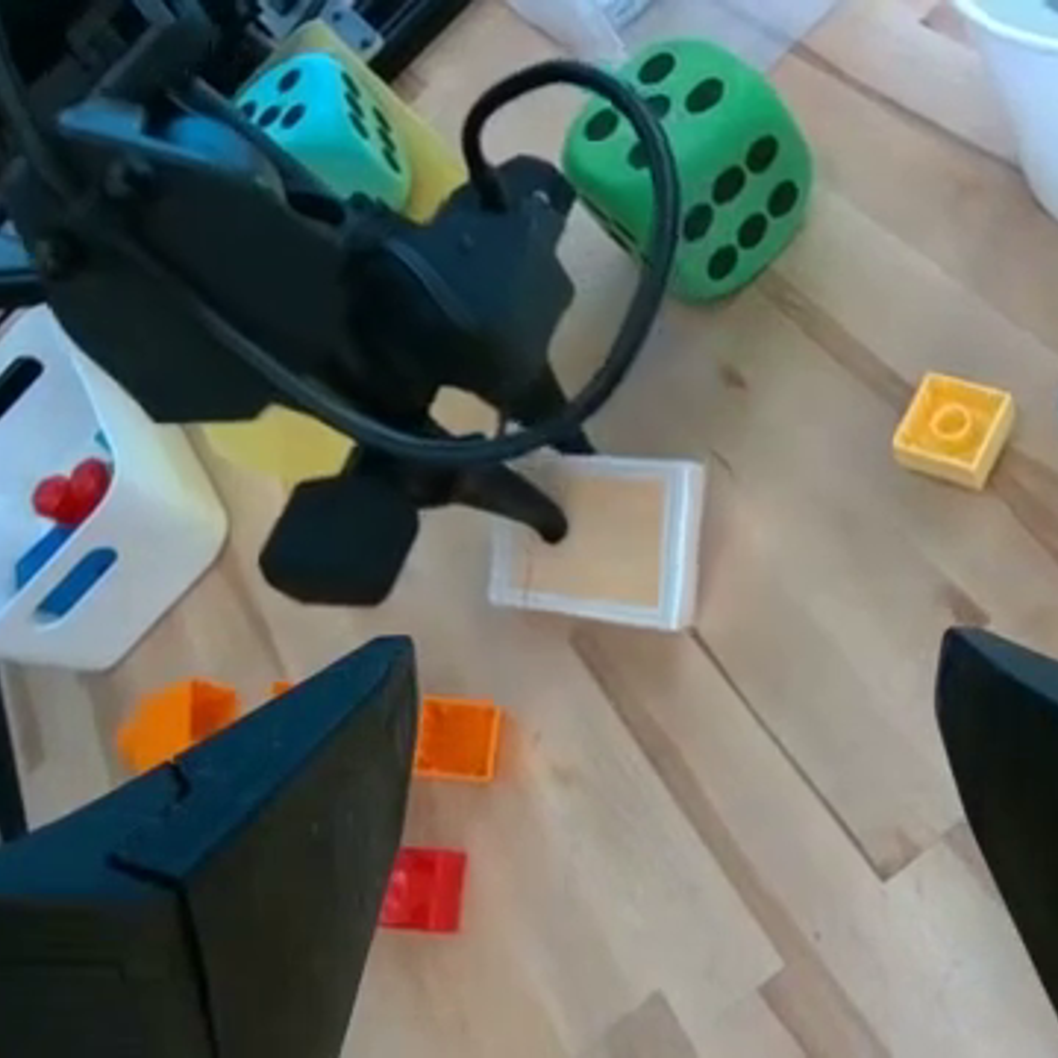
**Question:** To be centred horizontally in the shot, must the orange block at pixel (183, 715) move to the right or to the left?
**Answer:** right

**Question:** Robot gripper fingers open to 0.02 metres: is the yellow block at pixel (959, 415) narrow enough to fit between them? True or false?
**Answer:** false

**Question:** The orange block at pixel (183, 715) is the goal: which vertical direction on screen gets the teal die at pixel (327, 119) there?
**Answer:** down

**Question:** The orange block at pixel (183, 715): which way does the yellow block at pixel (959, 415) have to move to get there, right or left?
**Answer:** left

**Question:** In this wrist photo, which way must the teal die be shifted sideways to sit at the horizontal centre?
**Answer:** right

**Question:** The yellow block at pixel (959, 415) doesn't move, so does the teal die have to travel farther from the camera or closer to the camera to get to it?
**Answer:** closer

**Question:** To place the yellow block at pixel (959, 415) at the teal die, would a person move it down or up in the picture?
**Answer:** up

